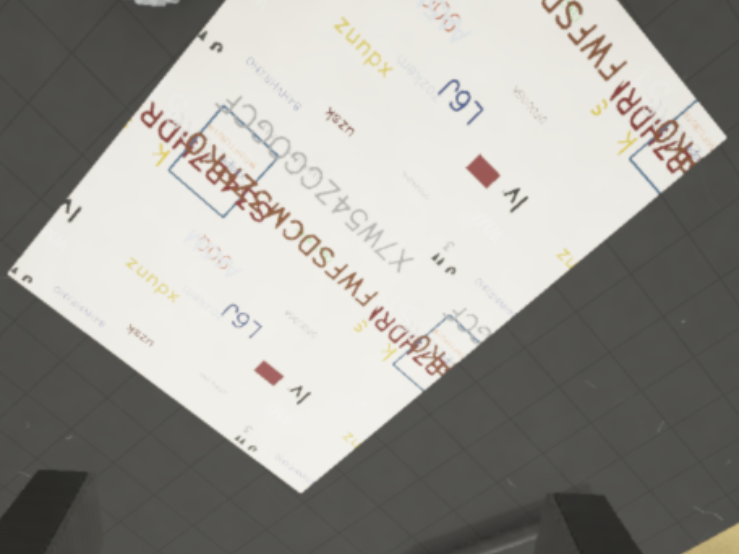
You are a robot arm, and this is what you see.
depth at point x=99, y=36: 285 millimetres
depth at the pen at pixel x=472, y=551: 400 millimetres
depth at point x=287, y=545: 404 millimetres
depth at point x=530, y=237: 332 millimetres
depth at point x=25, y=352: 343 millimetres
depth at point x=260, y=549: 405 millimetres
